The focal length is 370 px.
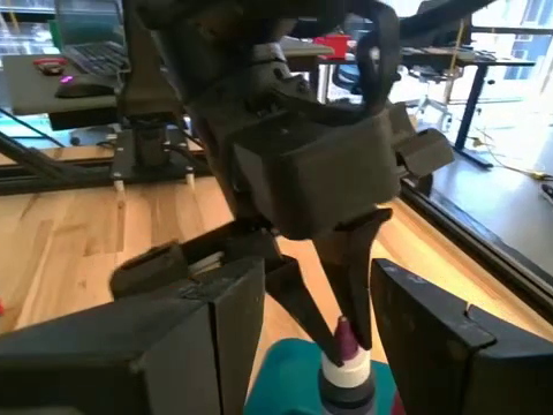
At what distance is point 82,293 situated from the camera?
15.12 inches

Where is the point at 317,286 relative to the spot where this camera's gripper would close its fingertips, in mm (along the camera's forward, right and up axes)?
(297, 31, -67)

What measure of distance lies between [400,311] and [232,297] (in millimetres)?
38

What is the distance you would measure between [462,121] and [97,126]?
3.063 metres

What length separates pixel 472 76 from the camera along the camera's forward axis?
3.027 m

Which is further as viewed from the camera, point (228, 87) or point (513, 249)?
point (513, 249)

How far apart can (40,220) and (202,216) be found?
208 mm

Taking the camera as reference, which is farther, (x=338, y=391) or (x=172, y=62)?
(x=338, y=391)

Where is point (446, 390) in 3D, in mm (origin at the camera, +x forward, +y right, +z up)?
(66, 30, -33)

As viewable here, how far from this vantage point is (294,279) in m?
0.183

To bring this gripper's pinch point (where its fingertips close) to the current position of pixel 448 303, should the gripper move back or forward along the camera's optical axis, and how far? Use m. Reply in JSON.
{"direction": "back", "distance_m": 0.035}

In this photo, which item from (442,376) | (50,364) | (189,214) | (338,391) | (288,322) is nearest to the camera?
(50,364)

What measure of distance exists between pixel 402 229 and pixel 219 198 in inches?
10.50

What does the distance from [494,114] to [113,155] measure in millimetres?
4120

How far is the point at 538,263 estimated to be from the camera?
5.997 ft

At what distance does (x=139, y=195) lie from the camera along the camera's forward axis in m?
0.563

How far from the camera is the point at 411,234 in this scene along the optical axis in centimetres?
49.5

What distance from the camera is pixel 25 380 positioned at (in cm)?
3.6

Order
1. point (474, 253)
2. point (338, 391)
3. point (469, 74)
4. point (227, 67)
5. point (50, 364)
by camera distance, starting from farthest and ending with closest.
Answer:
1. point (469, 74)
2. point (474, 253)
3. point (338, 391)
4. point (227, 67)
5. point (50, 364)

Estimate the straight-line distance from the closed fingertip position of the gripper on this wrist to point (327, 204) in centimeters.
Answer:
2.8

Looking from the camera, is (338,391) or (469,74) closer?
(338,391)

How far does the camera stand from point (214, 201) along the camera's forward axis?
21.99 inches

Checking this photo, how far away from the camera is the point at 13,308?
36.3 centimetres

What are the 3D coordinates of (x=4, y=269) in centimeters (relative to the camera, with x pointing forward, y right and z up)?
(41.1, -29.6, -6.7)

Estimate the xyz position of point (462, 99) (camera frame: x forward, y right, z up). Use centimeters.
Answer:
(335.6, 170.2, 98.6)

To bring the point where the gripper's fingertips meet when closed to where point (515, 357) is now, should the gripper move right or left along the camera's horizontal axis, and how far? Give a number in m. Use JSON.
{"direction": "right", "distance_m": 0.018}

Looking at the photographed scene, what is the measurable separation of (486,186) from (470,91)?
858mm
